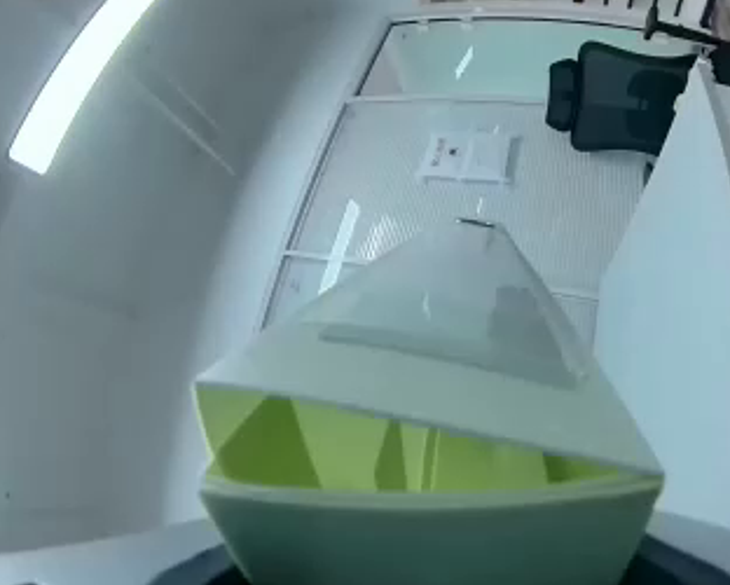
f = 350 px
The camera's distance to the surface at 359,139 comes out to 2.0 m.
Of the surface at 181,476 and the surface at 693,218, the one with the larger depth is the surface at 181,476.
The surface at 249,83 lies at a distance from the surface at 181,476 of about 2.8 m.
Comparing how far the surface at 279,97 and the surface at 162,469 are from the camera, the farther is the surface at 279,97.
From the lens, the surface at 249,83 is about 2.7 m away.
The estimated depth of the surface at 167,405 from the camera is 2.0 m.
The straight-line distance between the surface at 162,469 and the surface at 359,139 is 2.3 m.
